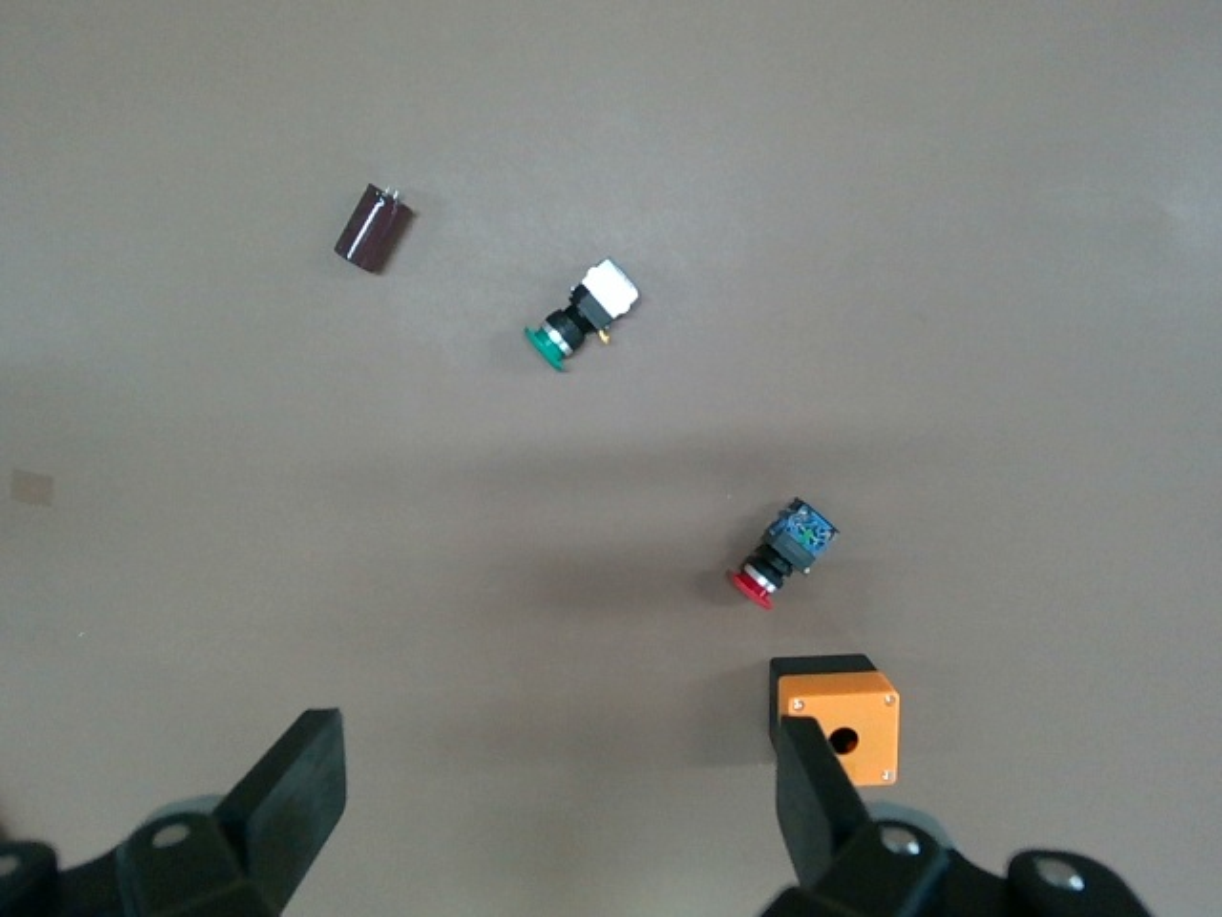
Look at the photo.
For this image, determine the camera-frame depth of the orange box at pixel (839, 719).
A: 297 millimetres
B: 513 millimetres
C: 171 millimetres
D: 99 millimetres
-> B
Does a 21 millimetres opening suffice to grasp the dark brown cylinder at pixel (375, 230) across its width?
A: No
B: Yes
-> A
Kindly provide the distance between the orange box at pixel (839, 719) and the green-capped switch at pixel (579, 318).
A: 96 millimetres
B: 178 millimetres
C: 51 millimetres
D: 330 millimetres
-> D
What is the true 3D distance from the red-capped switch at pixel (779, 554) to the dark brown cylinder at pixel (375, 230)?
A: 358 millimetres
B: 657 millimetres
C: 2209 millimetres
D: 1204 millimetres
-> A
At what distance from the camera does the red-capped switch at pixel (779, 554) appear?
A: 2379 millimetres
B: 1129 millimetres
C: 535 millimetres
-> C
